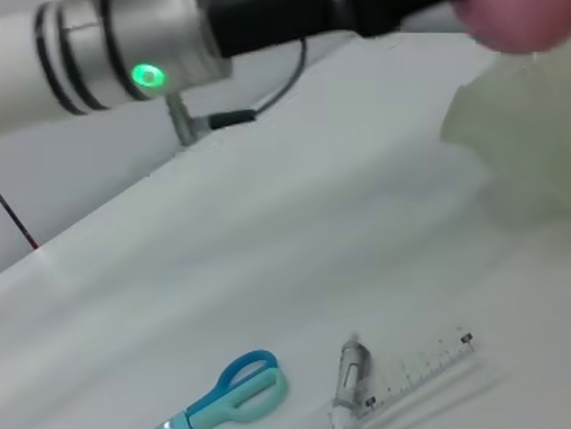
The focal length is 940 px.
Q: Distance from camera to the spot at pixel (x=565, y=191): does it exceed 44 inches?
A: No
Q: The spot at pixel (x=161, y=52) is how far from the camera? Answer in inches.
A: 18.0 inches
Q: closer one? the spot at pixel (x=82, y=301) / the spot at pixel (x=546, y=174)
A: The spot at pixel (x=546, y=174)
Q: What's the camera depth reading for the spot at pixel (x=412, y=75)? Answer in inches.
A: 31.3 inches
